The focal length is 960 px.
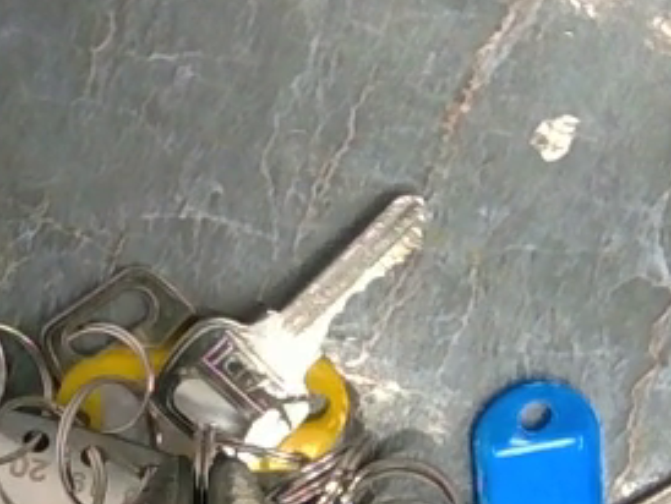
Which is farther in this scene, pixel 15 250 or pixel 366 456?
pixel 366 456

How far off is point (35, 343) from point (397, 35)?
0.240 ft

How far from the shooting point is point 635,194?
0.532 ft

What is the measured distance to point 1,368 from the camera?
149 millimetres

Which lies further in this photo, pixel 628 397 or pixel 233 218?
pixel 628 397

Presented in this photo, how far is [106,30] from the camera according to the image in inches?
5.45

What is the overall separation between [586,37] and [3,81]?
0.087m

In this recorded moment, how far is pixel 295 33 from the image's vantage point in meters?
0.144

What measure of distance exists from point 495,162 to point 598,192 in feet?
0.059

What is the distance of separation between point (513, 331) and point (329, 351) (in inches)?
1.23

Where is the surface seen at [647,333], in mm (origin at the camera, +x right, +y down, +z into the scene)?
(53, 14, 170)

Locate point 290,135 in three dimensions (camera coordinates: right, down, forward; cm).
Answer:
(-0.7, -1.7, 14.8)

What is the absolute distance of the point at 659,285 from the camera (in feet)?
0.551

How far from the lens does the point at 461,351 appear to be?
0.540 ft

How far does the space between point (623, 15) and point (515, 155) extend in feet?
0.082

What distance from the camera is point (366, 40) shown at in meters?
0.147

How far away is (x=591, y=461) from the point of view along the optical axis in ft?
0.569

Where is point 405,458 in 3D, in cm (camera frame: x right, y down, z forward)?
(1.2, 3.6, 16.9)

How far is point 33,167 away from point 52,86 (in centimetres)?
1.2

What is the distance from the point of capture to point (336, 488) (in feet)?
0.548

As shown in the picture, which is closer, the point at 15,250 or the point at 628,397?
the point at 15,250
